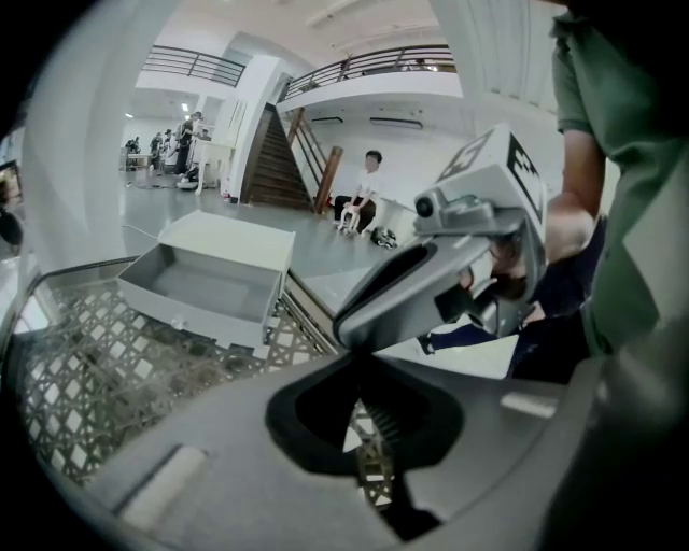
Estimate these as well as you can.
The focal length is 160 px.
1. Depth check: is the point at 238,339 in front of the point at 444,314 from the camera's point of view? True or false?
false
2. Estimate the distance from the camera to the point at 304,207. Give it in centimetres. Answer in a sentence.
Its depth is about 295 centimetres.
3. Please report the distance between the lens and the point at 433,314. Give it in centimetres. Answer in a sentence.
The depth is 8 centimetres.
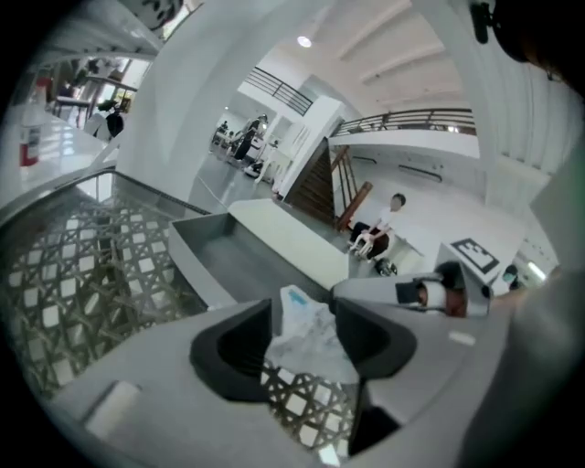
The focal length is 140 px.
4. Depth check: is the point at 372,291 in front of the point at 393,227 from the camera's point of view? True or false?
true
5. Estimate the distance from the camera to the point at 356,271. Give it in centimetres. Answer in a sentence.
Its depth is about 179 centimetres.
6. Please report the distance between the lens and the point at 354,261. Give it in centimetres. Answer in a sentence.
The depth is 204 centimetres.
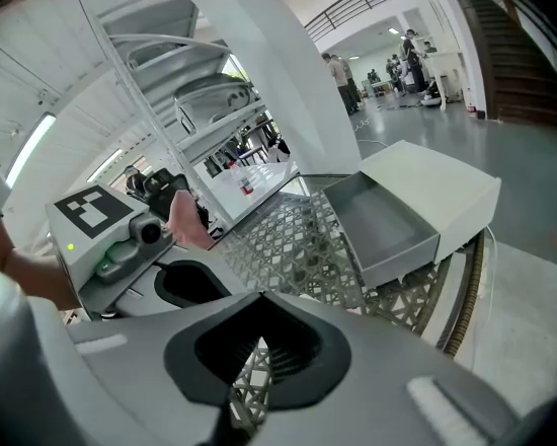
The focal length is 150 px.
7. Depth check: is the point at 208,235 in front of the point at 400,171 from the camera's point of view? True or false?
false
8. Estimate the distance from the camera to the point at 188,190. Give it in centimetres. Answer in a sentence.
Its depth is about 150 centimetres.
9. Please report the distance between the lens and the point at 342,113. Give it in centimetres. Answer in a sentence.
The depth is 57 centimetres.
